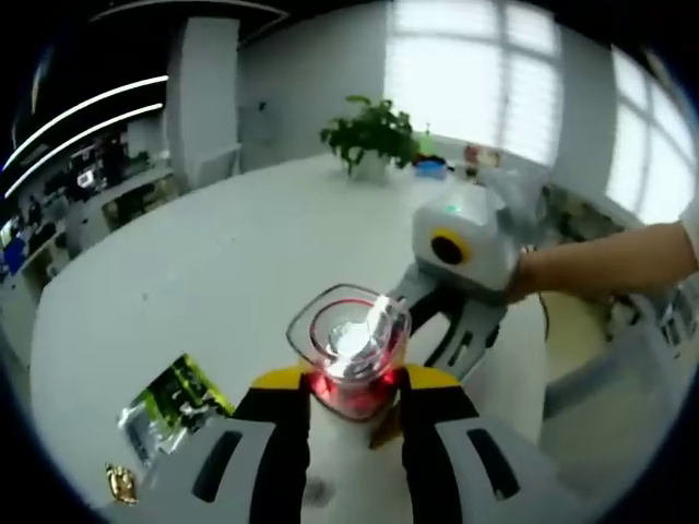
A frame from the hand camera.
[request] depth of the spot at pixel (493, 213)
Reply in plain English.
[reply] Looking through the camera, the spot at pixel (493, 213) is about 11.5 cm away.
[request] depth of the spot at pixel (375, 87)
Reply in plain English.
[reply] Looking through the camera, the spot at pixel (375, 87) is about 191.2 cm away.
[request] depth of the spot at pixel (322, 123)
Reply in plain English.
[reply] Looking through the camera, the spot at pixel (322, 123) is about 237.7 cm away.
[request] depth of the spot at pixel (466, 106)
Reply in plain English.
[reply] Looking through the camera, the spot at pixel (466, 106) is about 162.8 cm away.
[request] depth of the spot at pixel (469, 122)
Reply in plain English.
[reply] Looking through the camera, the spot at pixel (469, 122) is about 170.5 cm away.
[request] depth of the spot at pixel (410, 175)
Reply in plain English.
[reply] Looking through the camera, the spot at pixel (410, 175) is about 100.9 cm away.
